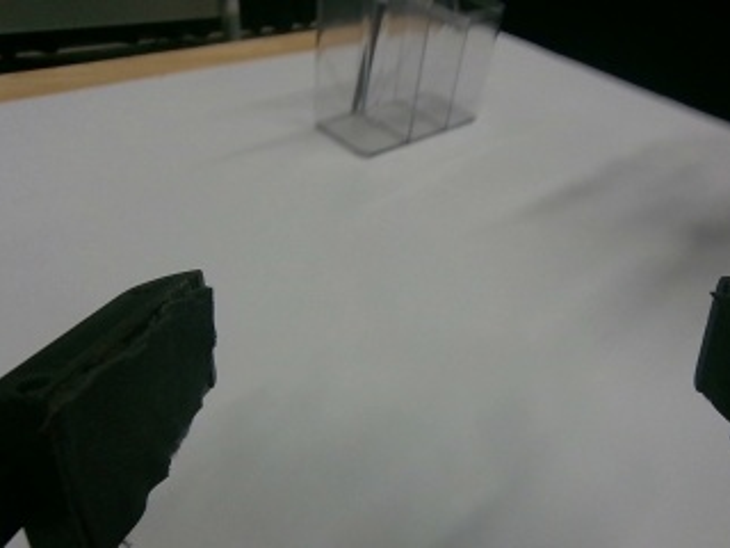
**Is the point at [582, 432] more remote from the camera than the point at [76, 364]?**
yep

**Is the point at [343, 106] more remote from the camera than the point at [35, 476]?**
yep

**Is the point at [598, 505] more remote from the camera than the point at [23, 514]?**
yep

**what depth is the point at [521, 487] at
Report lengths in millimeters.**
176

**Distance, the point at [521, 487] to the point at [582, 432]? Report lengths in millimeters.**
39

